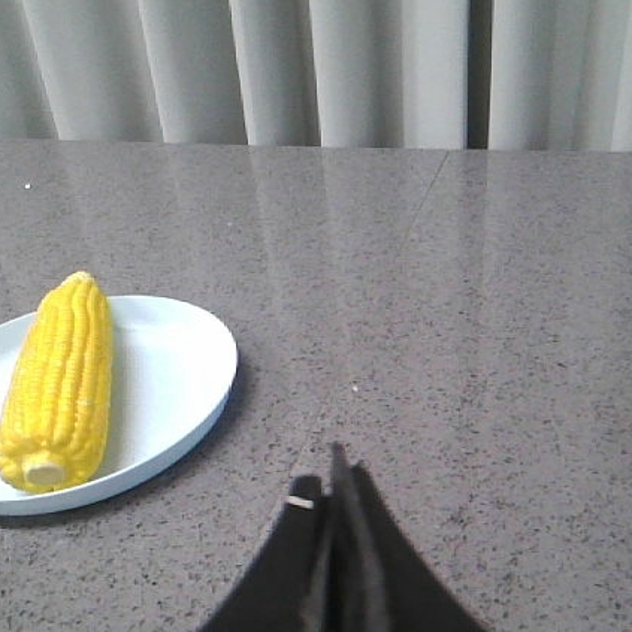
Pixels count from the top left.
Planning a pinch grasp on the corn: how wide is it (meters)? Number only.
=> 0.051
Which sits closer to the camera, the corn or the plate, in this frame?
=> corn
